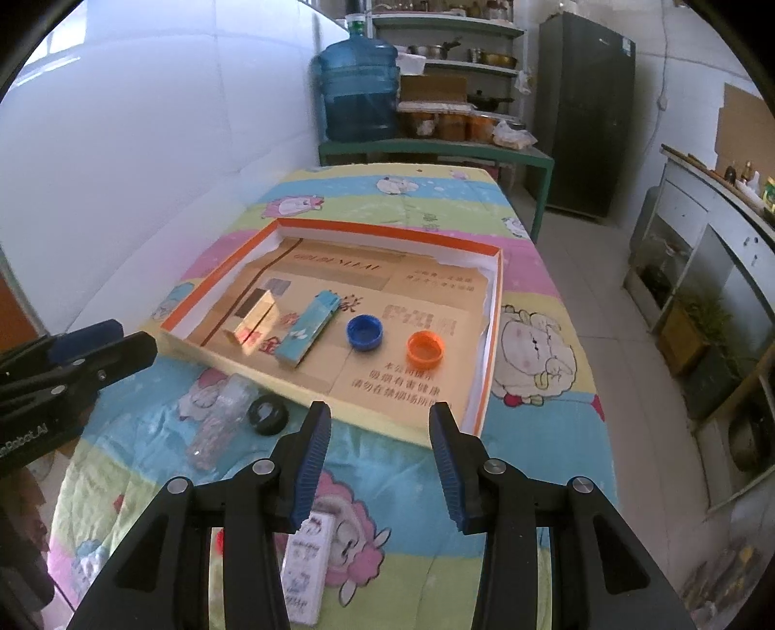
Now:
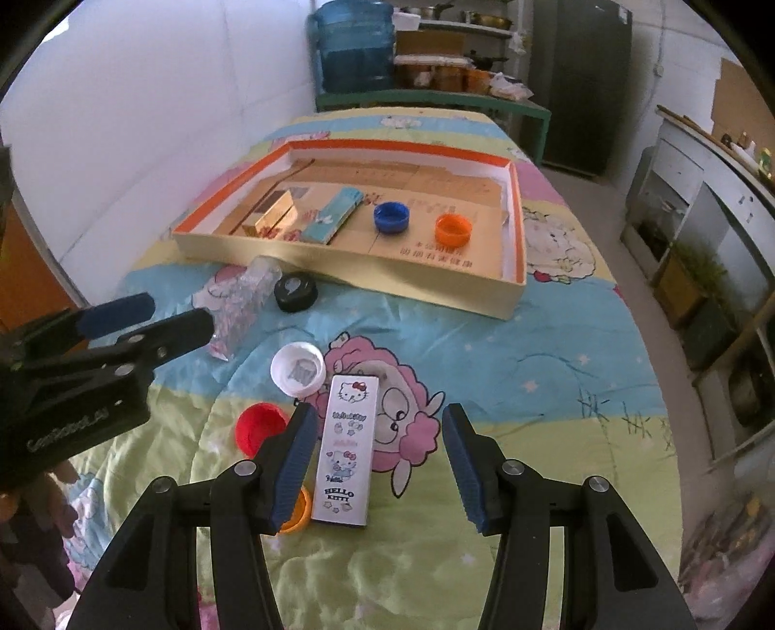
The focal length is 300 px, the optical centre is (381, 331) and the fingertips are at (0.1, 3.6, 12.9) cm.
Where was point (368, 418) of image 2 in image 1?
[321, 548]
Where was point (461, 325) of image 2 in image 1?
[417, 464]
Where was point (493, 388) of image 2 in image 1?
[437, 527]
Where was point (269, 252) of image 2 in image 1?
[244, 373]
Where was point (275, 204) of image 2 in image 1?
[255, 306]
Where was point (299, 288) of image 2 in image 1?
[269, 415]
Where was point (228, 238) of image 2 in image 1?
[206, 351]
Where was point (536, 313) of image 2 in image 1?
[498, 448]
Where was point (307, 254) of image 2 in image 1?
[279, 380]
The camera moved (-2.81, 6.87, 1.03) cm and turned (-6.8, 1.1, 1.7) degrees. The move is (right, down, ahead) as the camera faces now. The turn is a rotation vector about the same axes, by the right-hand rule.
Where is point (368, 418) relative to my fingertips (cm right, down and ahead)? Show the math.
Match in image 1: (321, 548)
Lens distortion: too large to triangulate
Depth ≈ 14.1 cm
Right of the camera = (x - centre x) * depth / focal length = (368 - 381) * 14.1 / 300 = -0.6 cm
Down from the camera = (y - centre y) * depth / focal length = (418 - 331) * 14.1 / 300 = 4.1 cm
Offset = (right, down, depth) - fingertips = (-0.6, 4.1, 14.1) - (0.1, 3.6, 12.9) = (-0.7, 0.5, 1.2) cm
Would closing now pinch that exact spot? maybe
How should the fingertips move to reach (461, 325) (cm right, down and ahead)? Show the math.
Match in image 1: (417, 464)
Lens distortion: too large to triangulate
Depth ≈ 18.4 cm
Right of the camera = (x - centre x) * depth / focal length = (461 - 381) * 18.4 / 300 = 4.9 cm
Down from the camera = (y - centre y) * depth / focal length = (325 - 331) * 18.4 / 300 = -0.4 cm
Offset = (right, down, depth) - fingertips = (4.9, -0.4, 18.4) - (0.1, 3.6, 12.9) = (4.8, -4.0, 5.5) cm
Would closing now pinch that exact spot? no
